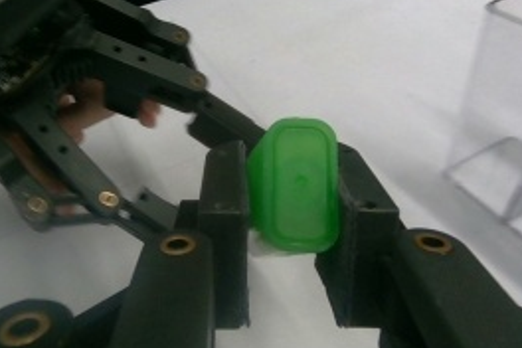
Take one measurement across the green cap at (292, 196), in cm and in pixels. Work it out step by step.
Real size ≈ 2.7 cm
Edges: (291, 117), (294, 253)
Size in pixels = √((294 - 291)² + (253 - 117)²) = 136 px
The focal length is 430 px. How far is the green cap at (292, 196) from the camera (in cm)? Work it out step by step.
Distance = focal length × real size / size in pixels = 430 × 2.7 / 136 = 8.5 cm
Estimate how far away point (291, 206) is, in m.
0.085
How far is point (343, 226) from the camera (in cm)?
8.1
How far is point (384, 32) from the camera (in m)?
0.364
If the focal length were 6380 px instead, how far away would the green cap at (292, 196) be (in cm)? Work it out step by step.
Distance = focal length × real size / size in pixels = 6380 × 2.7 / 136 = 126.7 cm
